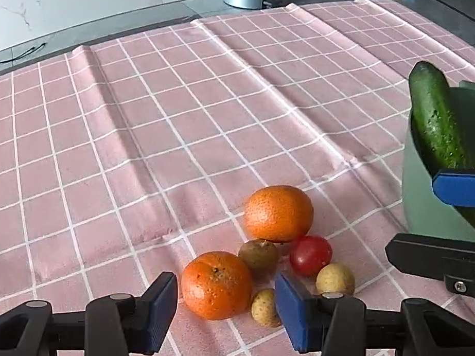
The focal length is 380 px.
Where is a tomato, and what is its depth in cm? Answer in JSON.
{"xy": [310, 254], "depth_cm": 24.3}
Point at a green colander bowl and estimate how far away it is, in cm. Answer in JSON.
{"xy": [423, 184], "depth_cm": 21.3}
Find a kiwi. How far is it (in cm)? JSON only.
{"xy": [258, 254], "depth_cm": 24.2}
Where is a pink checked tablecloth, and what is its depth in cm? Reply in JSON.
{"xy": [69, 164], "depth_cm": 32.4}
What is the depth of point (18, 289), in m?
0.24
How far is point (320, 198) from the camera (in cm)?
30.1
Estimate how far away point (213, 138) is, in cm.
34.9
